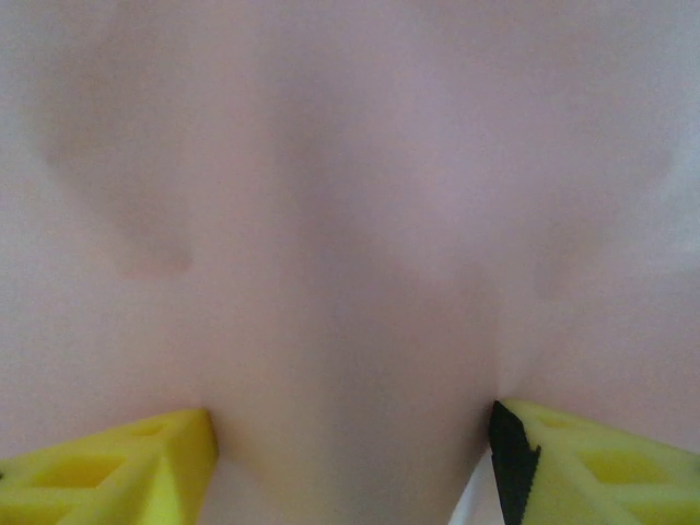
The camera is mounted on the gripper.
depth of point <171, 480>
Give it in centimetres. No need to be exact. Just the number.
7

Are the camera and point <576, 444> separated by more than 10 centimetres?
no

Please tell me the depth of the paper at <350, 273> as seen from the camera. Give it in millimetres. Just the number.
90

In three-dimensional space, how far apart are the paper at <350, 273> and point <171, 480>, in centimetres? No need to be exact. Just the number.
5

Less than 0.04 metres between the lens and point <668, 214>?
no

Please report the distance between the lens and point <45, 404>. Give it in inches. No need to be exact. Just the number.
4

